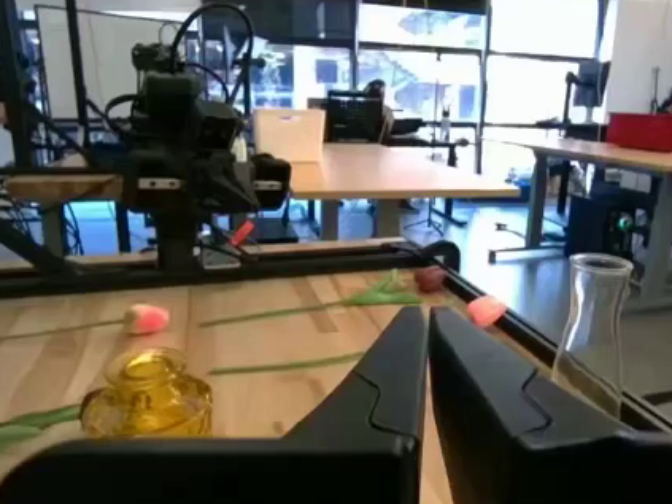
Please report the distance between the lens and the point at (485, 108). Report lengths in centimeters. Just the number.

483.7

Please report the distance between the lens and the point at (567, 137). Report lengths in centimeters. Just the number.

371.8

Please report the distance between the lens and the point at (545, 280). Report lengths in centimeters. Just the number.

324.4

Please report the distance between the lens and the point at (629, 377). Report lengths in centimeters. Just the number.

207.6

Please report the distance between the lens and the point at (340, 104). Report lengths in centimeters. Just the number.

434.7

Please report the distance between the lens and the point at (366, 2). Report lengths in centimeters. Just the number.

469.5

